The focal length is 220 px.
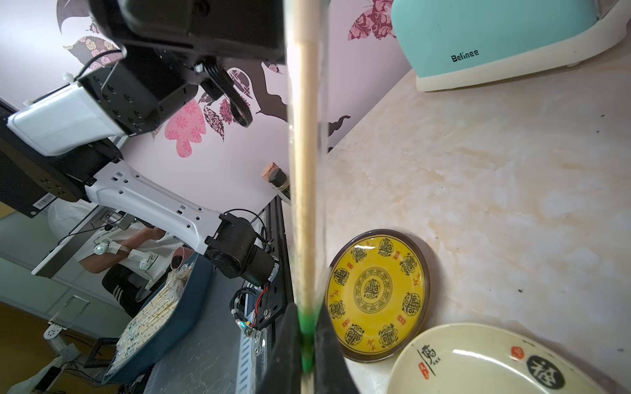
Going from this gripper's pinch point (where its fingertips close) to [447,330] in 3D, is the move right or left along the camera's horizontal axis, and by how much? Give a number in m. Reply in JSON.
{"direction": "right", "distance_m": 0.120}

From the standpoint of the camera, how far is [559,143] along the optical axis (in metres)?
0.233

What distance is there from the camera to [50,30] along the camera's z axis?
0.497m

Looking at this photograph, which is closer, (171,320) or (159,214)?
(159,214)

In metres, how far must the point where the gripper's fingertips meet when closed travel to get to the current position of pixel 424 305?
0.178

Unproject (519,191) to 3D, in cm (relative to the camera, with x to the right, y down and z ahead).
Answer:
(22.5, 0.2, 23.3)

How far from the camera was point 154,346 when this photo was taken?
1.839 feet

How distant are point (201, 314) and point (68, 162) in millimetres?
455

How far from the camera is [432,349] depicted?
19.5 cm

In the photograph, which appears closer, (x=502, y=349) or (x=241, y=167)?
(x=502, y=349)

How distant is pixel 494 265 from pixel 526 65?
26.3 cm

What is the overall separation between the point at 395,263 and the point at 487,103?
273 millimetres

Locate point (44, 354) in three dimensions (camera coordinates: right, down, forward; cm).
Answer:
(-226.8, 133.6, 190.6)

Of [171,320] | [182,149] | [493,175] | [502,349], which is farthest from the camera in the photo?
[182,149]

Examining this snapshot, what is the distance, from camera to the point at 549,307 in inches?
6.70

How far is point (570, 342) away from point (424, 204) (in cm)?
17.5

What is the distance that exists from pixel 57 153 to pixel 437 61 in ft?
1.944

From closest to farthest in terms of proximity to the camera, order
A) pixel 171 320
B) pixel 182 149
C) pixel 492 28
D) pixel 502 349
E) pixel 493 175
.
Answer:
pixel 502 349
pixel 493 175
pixel 492 28
pixel 171 320
pixel 182 149

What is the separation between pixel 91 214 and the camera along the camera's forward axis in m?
0.750

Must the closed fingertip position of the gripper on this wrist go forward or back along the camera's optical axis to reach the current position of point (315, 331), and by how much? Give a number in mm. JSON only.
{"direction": "back", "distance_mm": 19}

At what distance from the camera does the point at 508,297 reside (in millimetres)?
190

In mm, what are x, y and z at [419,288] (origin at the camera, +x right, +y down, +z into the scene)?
(121, 100, 238)

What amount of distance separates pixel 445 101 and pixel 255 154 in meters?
0.508

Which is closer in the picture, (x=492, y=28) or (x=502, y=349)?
(x=502, y=349)

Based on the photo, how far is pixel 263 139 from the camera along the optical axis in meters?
0.678

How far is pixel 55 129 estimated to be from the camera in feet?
0.846

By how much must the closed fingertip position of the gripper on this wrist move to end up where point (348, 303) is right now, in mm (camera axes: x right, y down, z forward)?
(54, 91, 199)
